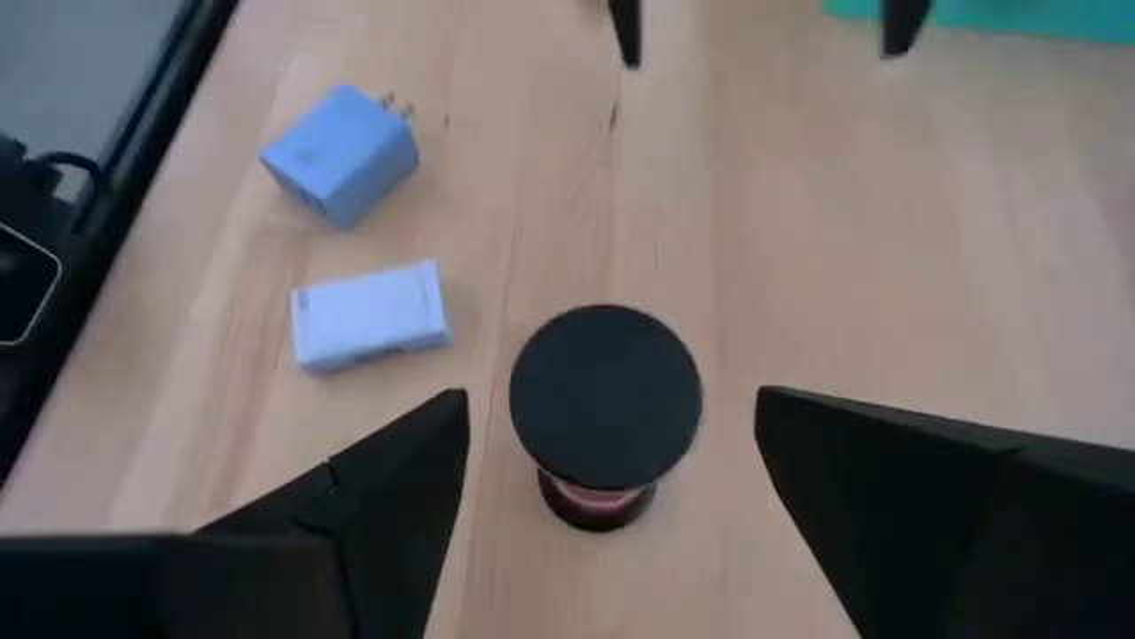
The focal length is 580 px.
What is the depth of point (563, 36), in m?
0.33
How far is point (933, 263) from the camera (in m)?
0.27
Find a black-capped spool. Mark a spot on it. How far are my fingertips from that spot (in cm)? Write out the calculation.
Where the fingertips would meet: pixel (620, 414), depth ≈ 10.9 cm
Black-capped spool: pixel (605, 387), depth ≈ 13.8 cm
Ahead = object depth − fingertip depth = 13.8 − 10.9 = 2.9 cm
Right of the fingertips ≈ -0.1 cm
Down from the fingertips ≈ -0.1 cm
Straight-line distance = √(ahead² + right² + down²) = √(2.9² + (-0.1)² + (-0.1)²) = 2.9 cm
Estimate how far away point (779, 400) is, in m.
0.10
